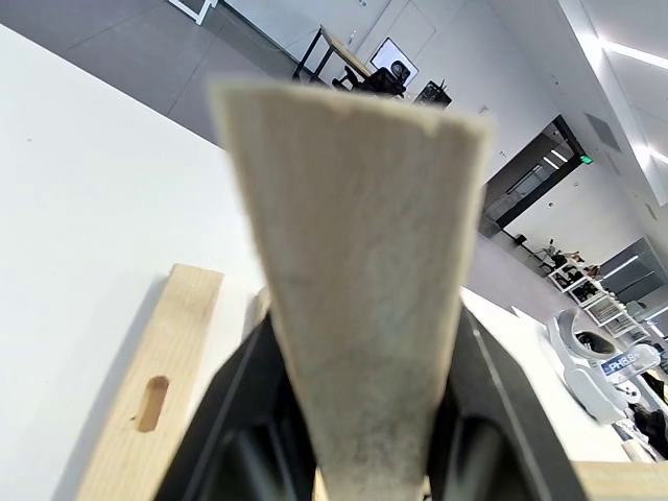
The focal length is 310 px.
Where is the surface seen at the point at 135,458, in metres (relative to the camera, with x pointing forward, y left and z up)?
(0.146, 0.096, -0.089)

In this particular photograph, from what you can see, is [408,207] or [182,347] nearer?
[408,207]

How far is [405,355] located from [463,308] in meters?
0.023

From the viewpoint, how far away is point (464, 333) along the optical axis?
0.063 meters

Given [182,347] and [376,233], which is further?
[182,347]

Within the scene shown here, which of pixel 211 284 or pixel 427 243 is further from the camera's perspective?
pixel 211 284

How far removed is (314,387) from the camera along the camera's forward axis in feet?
0.183

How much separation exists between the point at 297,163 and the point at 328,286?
0.019 metres

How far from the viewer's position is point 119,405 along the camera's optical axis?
6.27 inches

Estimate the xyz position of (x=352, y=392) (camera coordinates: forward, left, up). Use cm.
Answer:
(5.6, -0.2, -2.2)

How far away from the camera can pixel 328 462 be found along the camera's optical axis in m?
0.063

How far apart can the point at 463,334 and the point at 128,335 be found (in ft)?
0.756

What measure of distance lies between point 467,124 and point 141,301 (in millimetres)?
263

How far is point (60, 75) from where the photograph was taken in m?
0.340

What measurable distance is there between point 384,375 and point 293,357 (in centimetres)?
1.6

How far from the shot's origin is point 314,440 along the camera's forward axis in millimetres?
60

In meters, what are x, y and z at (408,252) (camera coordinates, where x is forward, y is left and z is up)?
(0.048, -0.010, 0.002)

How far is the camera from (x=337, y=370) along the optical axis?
5.5 centimetres

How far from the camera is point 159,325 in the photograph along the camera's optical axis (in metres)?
0.201

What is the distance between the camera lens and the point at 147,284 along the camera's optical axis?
9.93 inches

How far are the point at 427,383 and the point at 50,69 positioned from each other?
49.4 centimetres
